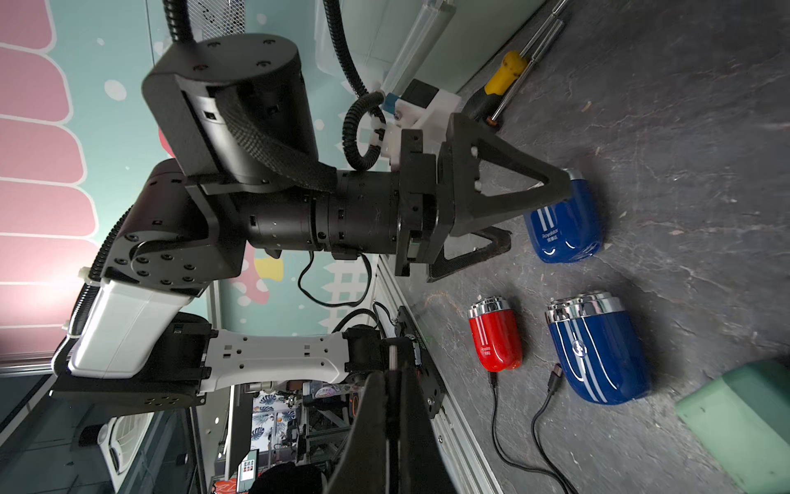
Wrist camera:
Looking at the image, how far left or right of the fingertips is the blue shaver @ (596, 342)? Reply in plain English. Answer: For the blue shaver @ (596, 342): 14.4 cm to the right.
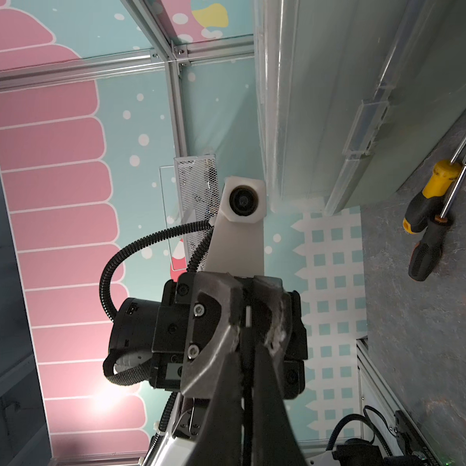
Looking at the image, how far left or right of the fingertips is the screwdriver @ (427, 251)? Reply in plain English. Answer: For the screwdriver @ (427, 251): 24.0 cm to the right.
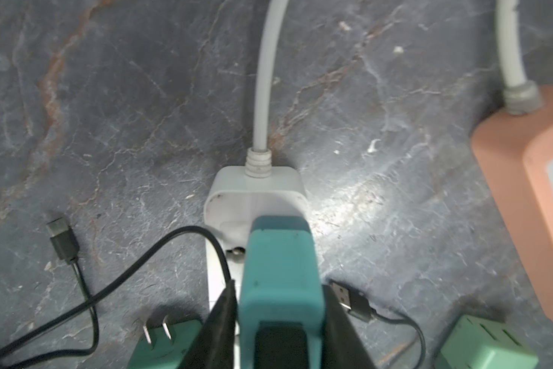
Looking at the image, how far left or right of the fingertips is the black USB plug @ (63, 238)? Reply in plain English. Answer: For the black USB plug @ (63, 238): 12.1 cm to the left.
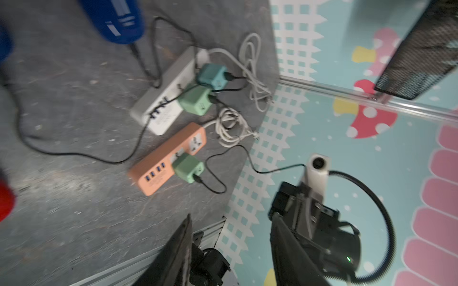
Looking at the image, how far left or right of the fingertips is the orange power strip @ (153, 170)? Reply in plain English. Answer: For the orange power strip @ (153, 170): 13.1 cm to the left.
